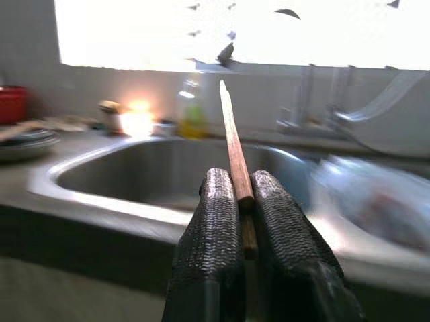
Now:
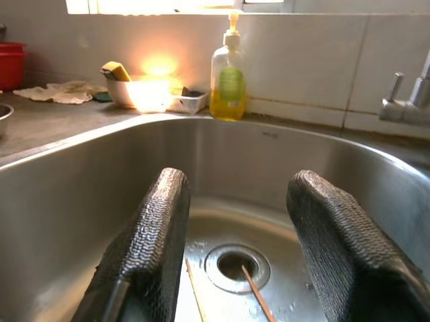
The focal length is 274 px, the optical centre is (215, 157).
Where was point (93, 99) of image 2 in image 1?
[91, 127]
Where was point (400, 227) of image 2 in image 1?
[294, 190]
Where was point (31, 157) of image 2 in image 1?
[83, 161]
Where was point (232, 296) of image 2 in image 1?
hidden
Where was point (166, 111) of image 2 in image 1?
[150, 135]
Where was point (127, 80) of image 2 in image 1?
[120, 114]
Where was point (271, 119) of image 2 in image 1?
[221, 137]
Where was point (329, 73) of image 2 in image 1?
[254, 108]
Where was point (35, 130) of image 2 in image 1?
[69, 148]
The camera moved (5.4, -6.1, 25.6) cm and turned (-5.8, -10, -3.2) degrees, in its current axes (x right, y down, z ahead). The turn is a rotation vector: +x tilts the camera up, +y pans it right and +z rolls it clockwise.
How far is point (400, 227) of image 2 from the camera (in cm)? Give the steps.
In image 1: (294, 190)
Lens distortion: small
With the camera's turn undone = (294, 190) rotated by (5.8, 10, 3.2) degrees = (347, 169)
Shift in y = 169 - 227 = -58 px
Pixels from centre = 169 - 157 = 12 px
Depth = (focal length * move down - pixels from centre * move ahead) / shift = (274 * (-6.1) - 12 * 25.6) / (-58) = (-1671.4 - 307.2) / (-58) = -1978.6 / (-58) = 34.1 cm
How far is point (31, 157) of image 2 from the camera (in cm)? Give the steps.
In image 1: (83, 161)
Lens distortion: small
With the camera's turn undone = (83, 161) rotated by (5.8, 10, 3.2) degrees = (138, 128)
Shift in x = 138 - 31 = 107 px
Pixels from centre = 138 - 215 = -77 px
Depth = (focal length * move right - pixels from centre * move ahead) / shift = (274 * 5.4 - (-77) * 25.6) / 107 = (1479.6 - (-1971.2)) / 107 = 3450.8 / 107 = 32.3 cm
